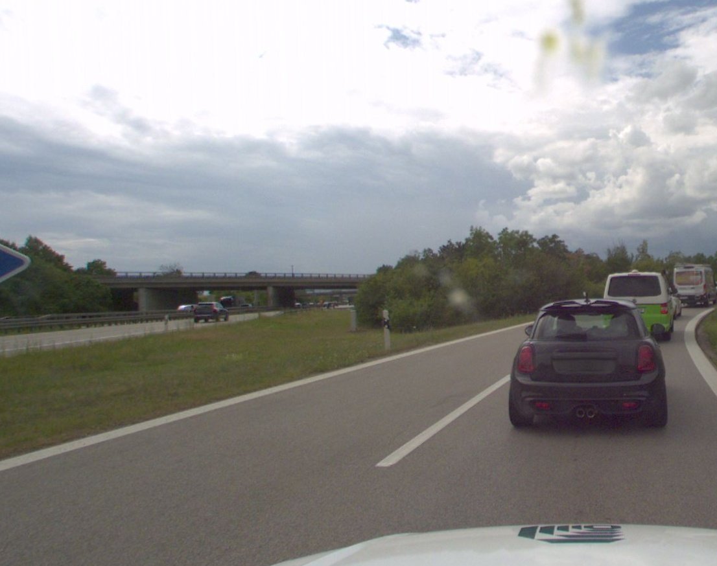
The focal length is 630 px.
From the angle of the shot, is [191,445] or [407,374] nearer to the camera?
[191,445]

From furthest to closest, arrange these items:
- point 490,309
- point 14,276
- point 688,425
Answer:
point 490,309 > point 14,276 > point 688,425

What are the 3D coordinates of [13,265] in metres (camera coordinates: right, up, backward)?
(-5.63, 0.30, -13.53)

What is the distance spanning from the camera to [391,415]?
8.09m

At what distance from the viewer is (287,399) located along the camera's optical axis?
9.90m

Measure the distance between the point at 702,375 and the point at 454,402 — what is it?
14.4 feet

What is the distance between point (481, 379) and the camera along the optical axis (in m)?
10.8

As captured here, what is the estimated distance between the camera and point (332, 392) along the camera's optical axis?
10.2m

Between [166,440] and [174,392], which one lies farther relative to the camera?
[174,392]

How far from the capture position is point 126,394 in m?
12.0

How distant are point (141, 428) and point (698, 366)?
8716mm

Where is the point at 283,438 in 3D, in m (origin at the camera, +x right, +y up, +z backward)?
(-0.69, -1.63, -7.29)

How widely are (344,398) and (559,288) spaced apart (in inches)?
1486

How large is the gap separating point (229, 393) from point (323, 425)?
321cm

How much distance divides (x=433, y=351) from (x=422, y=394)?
6758mm

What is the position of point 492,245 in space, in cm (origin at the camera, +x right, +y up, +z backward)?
(1187, 329, -5490)

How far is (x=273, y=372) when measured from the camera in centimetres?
1390

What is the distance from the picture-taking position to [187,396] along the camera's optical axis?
10.7 m

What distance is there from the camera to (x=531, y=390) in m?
6.33

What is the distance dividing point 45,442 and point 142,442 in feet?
3.27

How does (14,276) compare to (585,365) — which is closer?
(585,365)

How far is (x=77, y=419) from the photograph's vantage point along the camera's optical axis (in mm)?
8885

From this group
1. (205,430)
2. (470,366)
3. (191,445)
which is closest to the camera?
(191,445)
